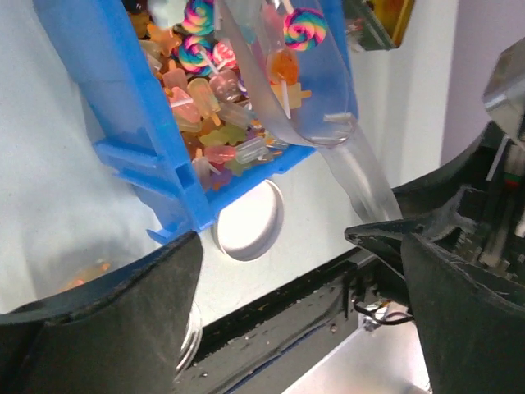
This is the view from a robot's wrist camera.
Q1. How much farther forward along the gripper's pointing direction is the rainbow lollipop located at (195, 48) than the fingertips?
[A] 140 millimeters [B] 16 millimeters [C] 32 millimeters [D] 67 millimeters
A1. A

Q2. Horizontal alignment with the rainbow lollipop located at (195, 48) requires moving which way, left or right?
[A] left [B] right
A2. A

